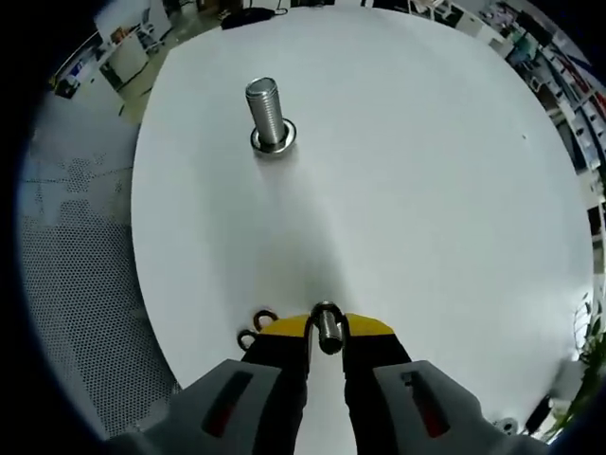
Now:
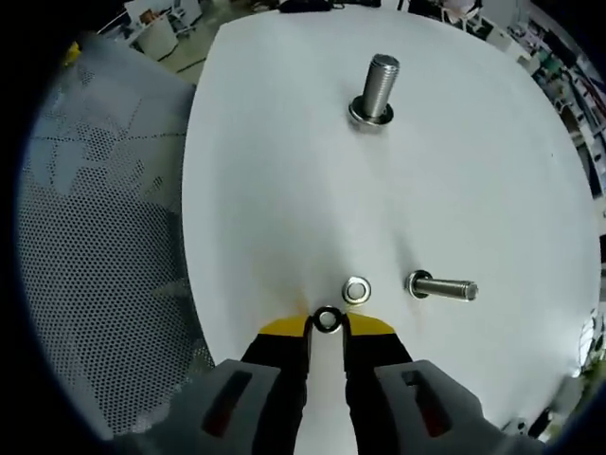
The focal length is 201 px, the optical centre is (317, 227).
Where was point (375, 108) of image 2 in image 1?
[274, 134]
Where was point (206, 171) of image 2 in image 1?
[146, 215]
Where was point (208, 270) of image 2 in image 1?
[155, 301]
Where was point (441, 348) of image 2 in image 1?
hidden
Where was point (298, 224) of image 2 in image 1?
[211, 261]
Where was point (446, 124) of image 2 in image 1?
[375, 128]
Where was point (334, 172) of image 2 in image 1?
[239, 208]
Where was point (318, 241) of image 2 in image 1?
[227, 275]
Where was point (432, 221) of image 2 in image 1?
[343, 246]
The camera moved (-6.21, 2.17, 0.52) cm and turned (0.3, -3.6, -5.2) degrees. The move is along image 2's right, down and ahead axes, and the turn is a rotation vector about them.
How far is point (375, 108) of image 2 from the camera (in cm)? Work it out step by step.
Same point in image 1: (274, 134)
Lens distortion: too large to triangulate
Depth ≈ 12.8 cm
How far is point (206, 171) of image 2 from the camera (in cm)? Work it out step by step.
Same point in image 1: (146, 215)
Lens distortion: too large to triangulate
Depth ≈ 14.7 cm
